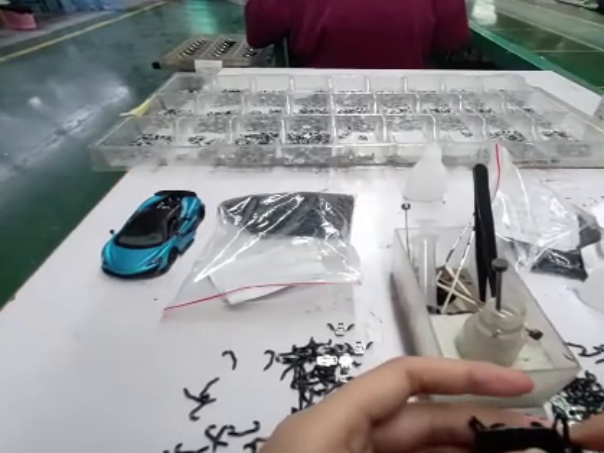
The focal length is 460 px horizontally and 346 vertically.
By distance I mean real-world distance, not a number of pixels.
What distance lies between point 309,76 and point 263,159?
0.29 meters

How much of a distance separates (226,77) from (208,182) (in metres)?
0.35

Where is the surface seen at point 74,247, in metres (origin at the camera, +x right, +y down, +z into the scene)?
(-0.161, 0.019, 0.351)

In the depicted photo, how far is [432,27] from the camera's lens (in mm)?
1041

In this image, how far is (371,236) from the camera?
0.35 m

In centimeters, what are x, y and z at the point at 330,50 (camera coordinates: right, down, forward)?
(7.4, -56.4, 109.1)

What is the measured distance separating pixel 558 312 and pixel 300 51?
3.618ft

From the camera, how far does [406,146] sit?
0.44 meters

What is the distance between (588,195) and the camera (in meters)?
0.40

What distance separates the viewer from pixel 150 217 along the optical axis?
346 millimetres

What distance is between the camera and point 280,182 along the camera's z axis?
0.43m

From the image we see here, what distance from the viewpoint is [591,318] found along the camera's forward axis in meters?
0.26

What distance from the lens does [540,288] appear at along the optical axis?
287 mm

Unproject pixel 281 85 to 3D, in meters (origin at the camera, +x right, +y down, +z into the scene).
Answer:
(-0.026, -0.262, 0.645)

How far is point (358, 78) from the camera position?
0.66 meters

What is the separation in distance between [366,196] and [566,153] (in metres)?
0.23
